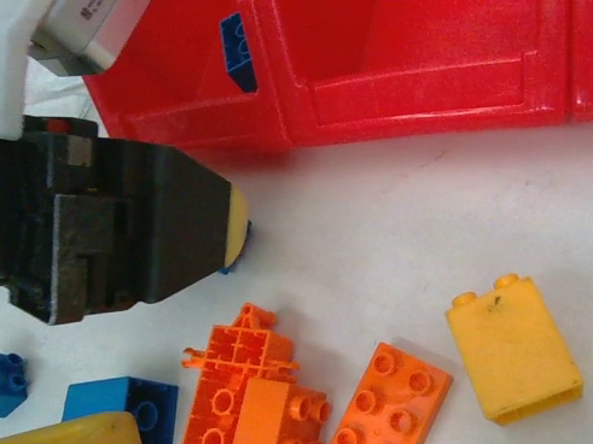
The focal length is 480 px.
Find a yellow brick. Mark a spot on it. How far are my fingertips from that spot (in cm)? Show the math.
Where the fingertips would meet: at (373, 438), depth ≈ 9.4 cm
Yellow brick: at (515, 348), depth ≈ 15.0 cm
Forward = object depth - fingertip depth = 15.0 - 9.4 = 5.6 cm
Right of the fingertips ≈ 4.6 cm
Down from the fingertips ≈ -0.9 cm
Distance = √(forward² + right² + down²) = √(5.6² + 4.6² + (-0.9)²) = 7.3 cm
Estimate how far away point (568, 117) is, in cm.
18.1
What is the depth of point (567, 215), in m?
0.192
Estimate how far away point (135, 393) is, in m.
0.215
